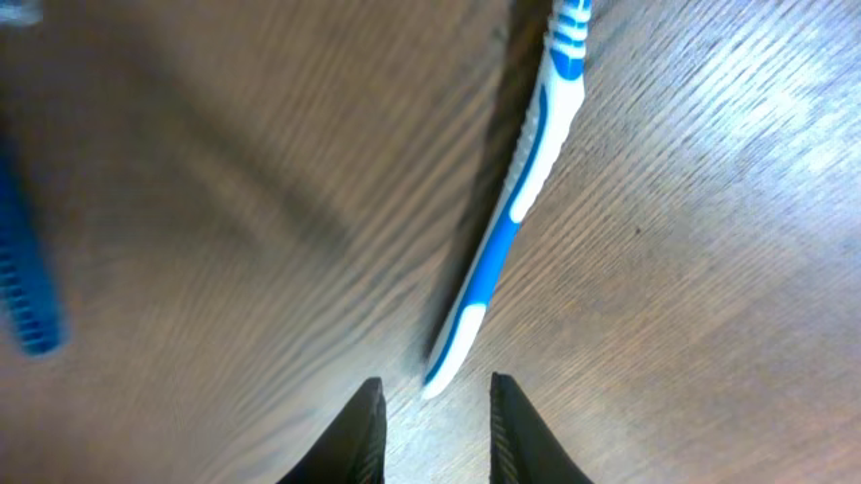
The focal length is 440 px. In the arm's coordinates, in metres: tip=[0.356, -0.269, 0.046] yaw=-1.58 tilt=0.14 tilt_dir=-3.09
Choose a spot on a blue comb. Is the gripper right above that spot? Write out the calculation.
Blue comb: at (28, 293)
Going straight down, the gripper lands at: (425, 265)
Error right in the picture ≈ -0.122 m
Error up in the picture ≈ -0.005 m
Picture right, in the arm's axes = (cos(yaw), sin(yaw)) = (cos(-1.58), sin(-1.58)) = (-0.009, -1.000)
Picture up, in the arm's axes = (-sin(yaw), cos(yaw)) = (1.000, -0.009)
Move = error right × picture right + error up × picture up = -0.122 × (-0.009, -1.000) + (-0.005) × (1.000, -0.009) = (-0.004, 0.122) m
Goal = tip + move = (0.356, -0.269) + (-0.004, 0.122) = (0.352, -0.147) m
Distance to move = √((-0.004)² + 0.122²) = 0.122 m
Lined up (within 0.02 m)? 0.122 ≥ 0.02, so no
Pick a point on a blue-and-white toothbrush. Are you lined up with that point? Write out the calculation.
Blue-and-white toothbrush: at (557, 96)
Going straight down, the gripper lands at: (425, 265)
Error right in the picture ≈ 0.030 m
Error up in the picture ≈ 0.055 m
Picture right, in the arm's axes = (cos(yaw), sin(yaw)) = (cos(-1.58), sin(-1.58)) = (-0.009, -1.000)
Picture up, in the arm's axes = (-sin(yaw), cos(yaw)) = (1.000, -0.009)
Move = error right × picture right + error up × picture up = 0.030 × (-0.009, -1.000) + 0.055 × (1.000, -0.009) = (0.055, -0.030) m
Goal = tip + move = (0.356, -0.269) + (0.055, -0.030) = (0.411, -0.299) m
Distance to move = √(0.055² + (-0.030)²) = 0.063 m
Lined up (within 0.02 m)? 0.063 ≥ 0.02, so no
